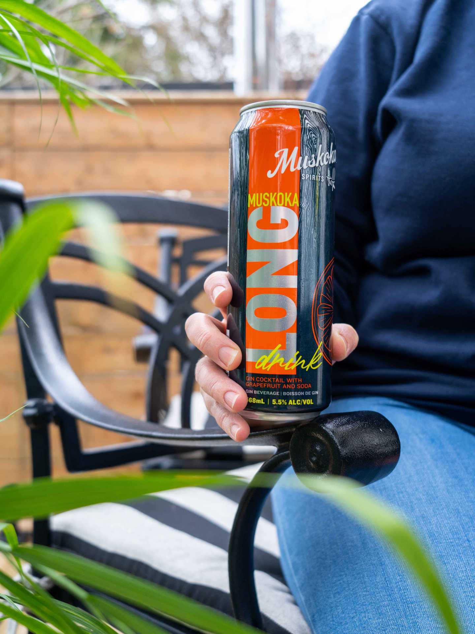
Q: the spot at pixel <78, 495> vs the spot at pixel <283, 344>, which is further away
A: spot at pixel <283, 344>
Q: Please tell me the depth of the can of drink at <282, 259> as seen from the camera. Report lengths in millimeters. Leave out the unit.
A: 515
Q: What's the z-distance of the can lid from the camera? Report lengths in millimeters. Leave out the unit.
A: 534
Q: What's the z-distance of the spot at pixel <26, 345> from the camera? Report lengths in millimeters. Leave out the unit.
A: 724
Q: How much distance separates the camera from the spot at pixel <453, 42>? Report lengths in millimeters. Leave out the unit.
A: 735
